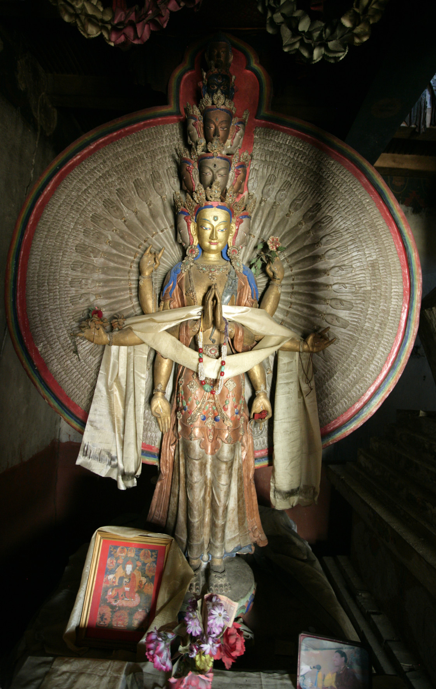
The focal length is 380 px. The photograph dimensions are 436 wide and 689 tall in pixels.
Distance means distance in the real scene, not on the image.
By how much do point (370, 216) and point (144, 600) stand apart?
8.26 feet

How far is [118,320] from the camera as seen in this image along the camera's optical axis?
229cm

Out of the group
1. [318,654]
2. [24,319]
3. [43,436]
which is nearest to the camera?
[318,654]

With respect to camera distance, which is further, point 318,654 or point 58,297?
point 58,297

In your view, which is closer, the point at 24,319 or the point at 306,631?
the point at 306,631

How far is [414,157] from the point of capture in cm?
384

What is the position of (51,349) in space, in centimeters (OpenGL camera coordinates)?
(-103, -3, -235)

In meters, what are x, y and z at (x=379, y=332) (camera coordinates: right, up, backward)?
(1.00, 0.07, -2.33)

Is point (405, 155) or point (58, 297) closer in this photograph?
point (58, 297)

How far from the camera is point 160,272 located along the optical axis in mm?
2537

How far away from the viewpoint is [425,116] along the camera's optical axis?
3207 mm

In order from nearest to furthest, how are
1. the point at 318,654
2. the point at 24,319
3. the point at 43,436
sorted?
the point at 318,654
the point at 24,319
the point at 43,436

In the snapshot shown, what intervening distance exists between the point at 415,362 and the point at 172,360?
112 inches

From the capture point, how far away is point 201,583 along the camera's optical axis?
7.44 feet

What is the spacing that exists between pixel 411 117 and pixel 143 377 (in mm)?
3121

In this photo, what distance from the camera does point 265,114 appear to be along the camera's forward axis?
2.31 m

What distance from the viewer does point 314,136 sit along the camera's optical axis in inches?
90.0

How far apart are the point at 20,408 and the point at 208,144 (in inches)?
98.0

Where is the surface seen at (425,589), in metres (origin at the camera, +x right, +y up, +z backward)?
(1.14, -1.35, -2.09)

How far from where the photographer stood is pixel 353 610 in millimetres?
2701

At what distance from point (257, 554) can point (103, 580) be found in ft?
4.52

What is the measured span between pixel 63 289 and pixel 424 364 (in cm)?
353

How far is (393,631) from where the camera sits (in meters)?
2.41
